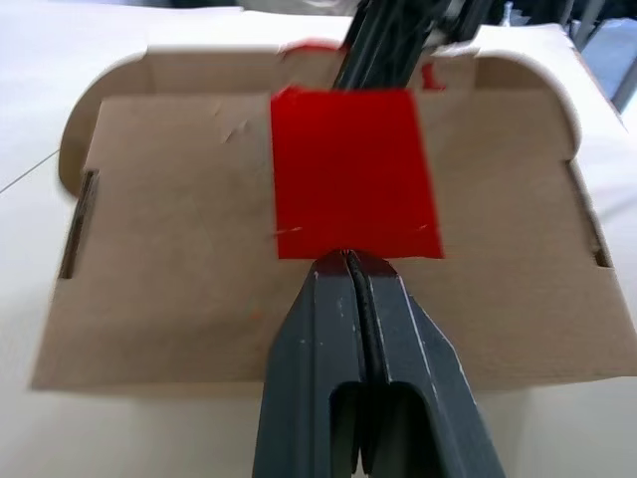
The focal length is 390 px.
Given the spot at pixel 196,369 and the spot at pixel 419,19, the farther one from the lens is the spot at pixel 419,19.
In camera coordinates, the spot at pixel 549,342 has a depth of 98 mm.
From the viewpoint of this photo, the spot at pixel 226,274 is 100 mm away.
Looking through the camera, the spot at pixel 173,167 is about 113 mm away.
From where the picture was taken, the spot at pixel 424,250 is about 105 mm away.
